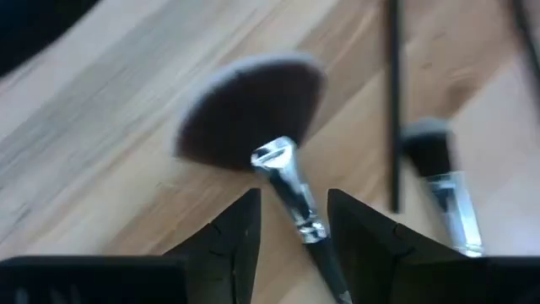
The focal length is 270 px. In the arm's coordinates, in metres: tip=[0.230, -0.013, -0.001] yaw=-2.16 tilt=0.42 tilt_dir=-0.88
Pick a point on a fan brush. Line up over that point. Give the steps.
Fan brush: at (278, 165)
Where the gripper would land: (292, 199)
Offset right in the picture ≈ -0.006 m
Offset up in the picture ≈ 0.015 m
Picture right, in the arm's axes = (cos(yaw), sin(yaw)) = (cos(-2.16), sin(-2.16)) = (-0.556, -0.831)
Picture up, in the arm's axes = (-sin(yaw), cos(yaw)) = (0.831, -0.556)
Move = offset right × picture right + offset up × picture up = -0.006 × (-0.556, -0.831) + 0.015 × (0.831, -0.556) = (0.016, -0.003) m
Goal = tip + move = (0.230, -0.013) + (0.016, -0.003) = (0.246, -0.016) m
Length of the move = √(0.016² + (-0.003)²) = 0.016 m
Already lined up (within 0.02 m)? 0.016 < 0.02, so yes
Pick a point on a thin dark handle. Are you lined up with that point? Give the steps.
Thin dark handle: at (393, 100)
Where the gripper would land: (292, 199)
Offset right in the picture ≈ 0.052 m
Offset up in the picture ≈ 0.047 m
Picture right, in the arm's axes = (cos(yaw), sin(yaw)) = (cos(-2.16), sin(-2.16)) = (-0.556, -0.831)
Picture up, in the arm's axes = (-sin(yaw), cos(yaw)) = (0.831, -0.556)
Move = offset right × picture right + offset up × picture up = 0.052 × (-0.556, -0.831) + 0.047 × (0.831, -0.556) = (0.010, -0.069) m
Goal = tip + move = (0.230, -0.013) + (0.010, -0.069) = (0.240, -0.082) m
Length of the move = √(0.010² + (-0.069)²) = 0.070 m
Lined up (within 0.02 m)? 0.070 ≥ 0.02, so no
